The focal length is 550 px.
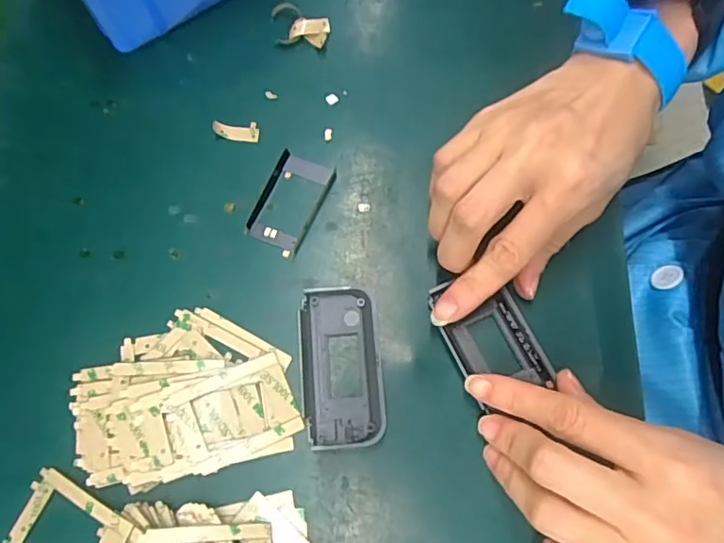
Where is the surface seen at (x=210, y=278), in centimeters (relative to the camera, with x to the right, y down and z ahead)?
(-7.8, 0.4, 28.4)

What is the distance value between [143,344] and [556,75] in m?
0.244

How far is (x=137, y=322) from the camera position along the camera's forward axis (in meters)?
0.277

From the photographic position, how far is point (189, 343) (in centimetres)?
27.0

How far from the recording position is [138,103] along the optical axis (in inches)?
12.60

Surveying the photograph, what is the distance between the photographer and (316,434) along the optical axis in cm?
25.7

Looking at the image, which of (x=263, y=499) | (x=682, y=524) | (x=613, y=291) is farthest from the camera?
(x=613, y=291)

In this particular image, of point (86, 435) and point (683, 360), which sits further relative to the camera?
point (683, 360)

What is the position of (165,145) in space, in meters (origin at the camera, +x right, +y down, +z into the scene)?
(-0.111, -0.071, 0.312)

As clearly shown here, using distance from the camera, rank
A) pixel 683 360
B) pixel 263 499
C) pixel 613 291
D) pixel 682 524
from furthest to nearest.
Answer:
1. pixel 683 360
2. pixel 613 291
3. pixel 263 499
4. pixel 682 524

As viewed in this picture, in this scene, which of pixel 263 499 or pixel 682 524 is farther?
pixel 263 499

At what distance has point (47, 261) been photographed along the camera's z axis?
0.958 feet

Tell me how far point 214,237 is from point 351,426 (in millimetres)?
121

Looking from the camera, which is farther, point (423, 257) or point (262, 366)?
point (423, 257)

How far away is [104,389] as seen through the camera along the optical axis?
26.1cm

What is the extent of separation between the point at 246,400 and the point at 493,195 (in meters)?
0.148

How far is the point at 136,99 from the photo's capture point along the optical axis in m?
0.321

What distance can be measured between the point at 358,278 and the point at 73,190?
16.5 cm

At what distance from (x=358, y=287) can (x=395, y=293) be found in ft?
0.063

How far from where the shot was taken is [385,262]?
289 mm

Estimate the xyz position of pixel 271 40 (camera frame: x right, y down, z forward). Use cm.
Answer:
(-5.4, -13.9, 33.0)

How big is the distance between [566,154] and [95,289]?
0.238m

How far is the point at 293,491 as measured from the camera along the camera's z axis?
25.2cm
